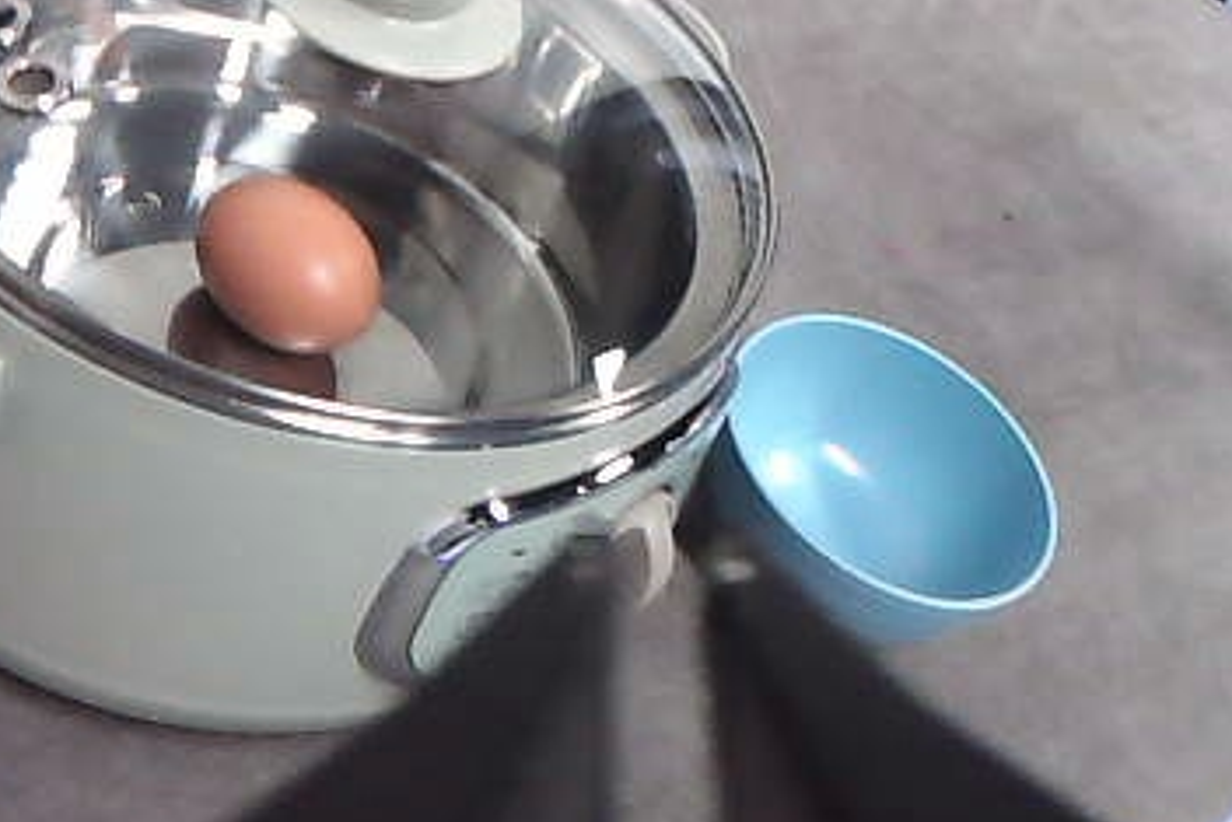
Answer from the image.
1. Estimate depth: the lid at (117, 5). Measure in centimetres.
Approx. 41.9 centimetres.
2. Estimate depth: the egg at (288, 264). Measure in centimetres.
Approx. 42.8 centimetres.
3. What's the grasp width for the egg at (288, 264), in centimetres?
Approx. 5.4 centimetres.
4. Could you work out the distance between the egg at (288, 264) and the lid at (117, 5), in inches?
Approx. 3.2 inches.
